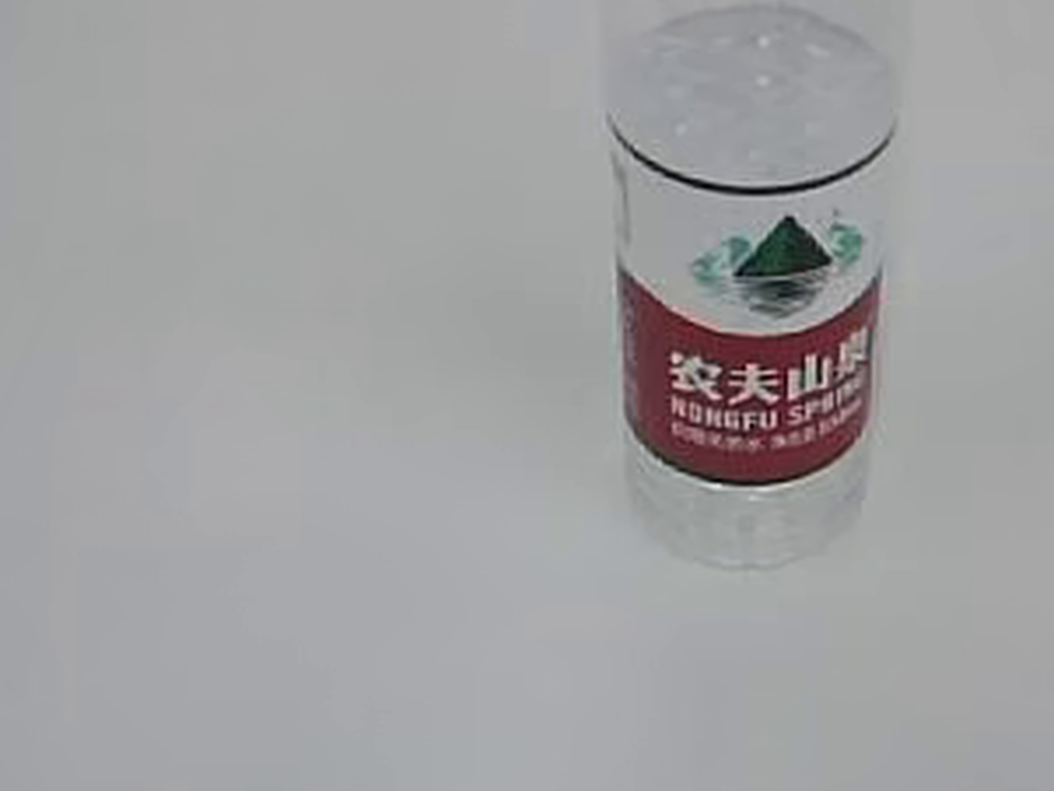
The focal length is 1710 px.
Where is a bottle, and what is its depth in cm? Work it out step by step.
Position in the image: (754, 15)
Edges: (614, 169), (891, 169)
Apparent span = 891 - 614 = 277 px
Physical span ≈ 5.9 cm
Distance from the camera = focal length · physical span / apparent span = 1710 · 5.9 / 277 = 36.4 cm
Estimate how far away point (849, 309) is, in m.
0.387
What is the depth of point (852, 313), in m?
0.390
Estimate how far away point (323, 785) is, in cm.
40.8
